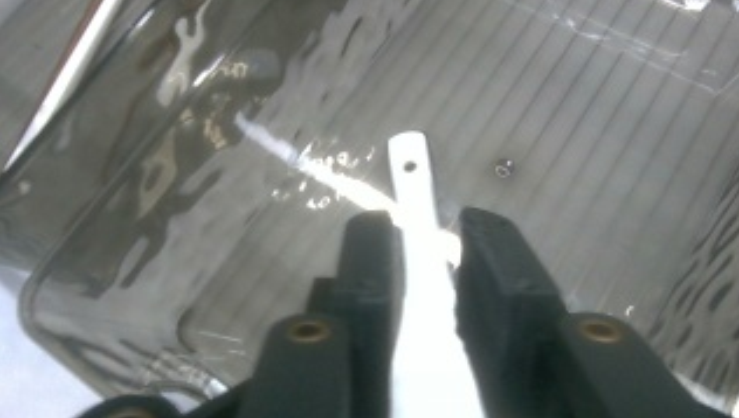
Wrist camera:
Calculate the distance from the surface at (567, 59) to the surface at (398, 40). 0.073 meters
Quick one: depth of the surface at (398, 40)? 0.228 meters
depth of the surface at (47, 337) 0.126 meters
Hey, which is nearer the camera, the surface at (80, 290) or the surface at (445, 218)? the surface at (80, 290)
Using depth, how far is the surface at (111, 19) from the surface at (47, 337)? 0.179 meters
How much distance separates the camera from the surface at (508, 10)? 0.226 meters
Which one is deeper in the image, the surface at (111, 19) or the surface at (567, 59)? the surface at (111, 19)
